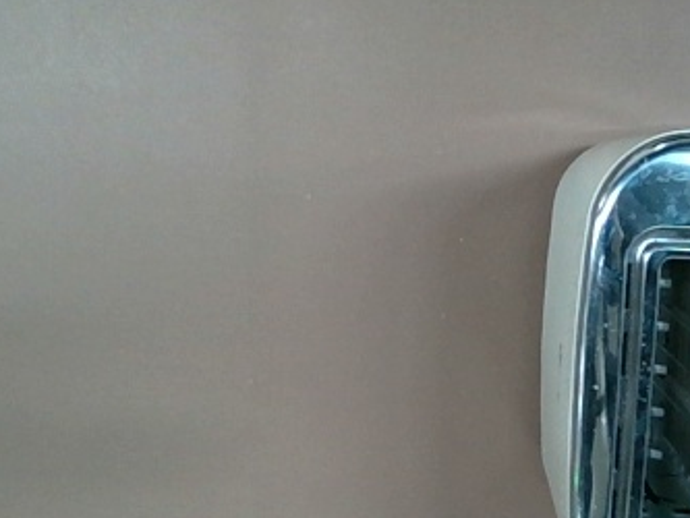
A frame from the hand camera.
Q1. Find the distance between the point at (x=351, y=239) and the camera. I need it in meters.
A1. 0.543 m

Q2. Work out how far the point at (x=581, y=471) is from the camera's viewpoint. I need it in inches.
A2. 14.2 in

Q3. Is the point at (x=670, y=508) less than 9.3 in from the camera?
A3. No

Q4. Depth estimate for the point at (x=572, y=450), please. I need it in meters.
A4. 0.363 m

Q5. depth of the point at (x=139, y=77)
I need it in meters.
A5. 0.550 m

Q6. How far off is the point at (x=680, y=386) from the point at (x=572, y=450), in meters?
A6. 0.084 m

